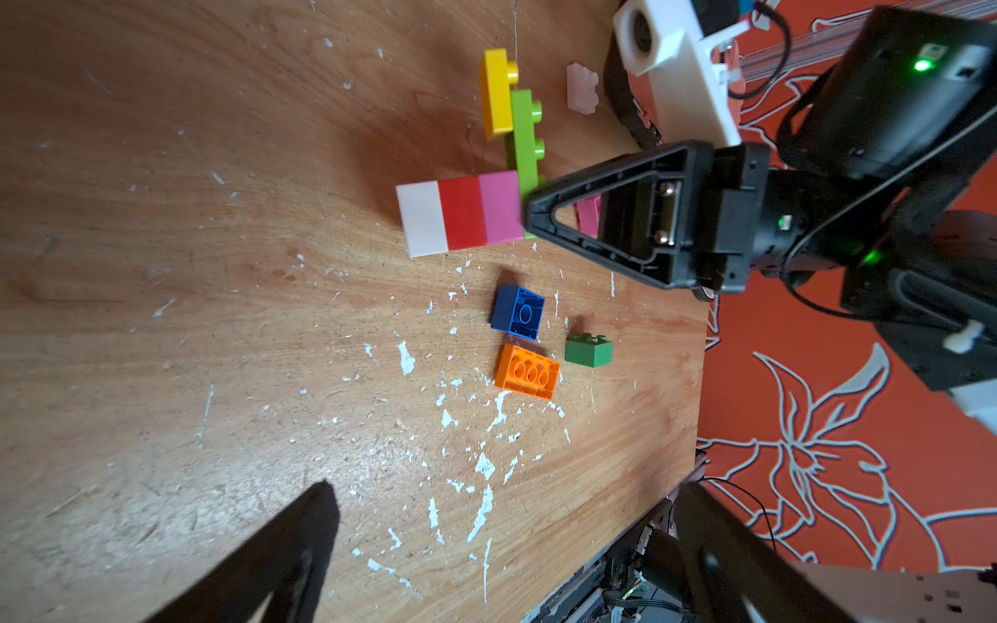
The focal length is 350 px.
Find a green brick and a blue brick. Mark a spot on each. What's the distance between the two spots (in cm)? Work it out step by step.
Green brick: pixel (587, 351), depth ≈ 31.5 cm
Blue brick: pixel (517, 312), depth ≈ 25.2 cm
Offset in the image plane ≈ 7.4 cm
Depth offset = 31.5 - 25.2 = 6.3 cm
Total distance = √(offset in the image plane² + depth offset²) = √(7.4² + 6.3²) = 9.7 cm
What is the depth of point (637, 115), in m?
0.350
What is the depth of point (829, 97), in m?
0.178
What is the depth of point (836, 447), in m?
0.584
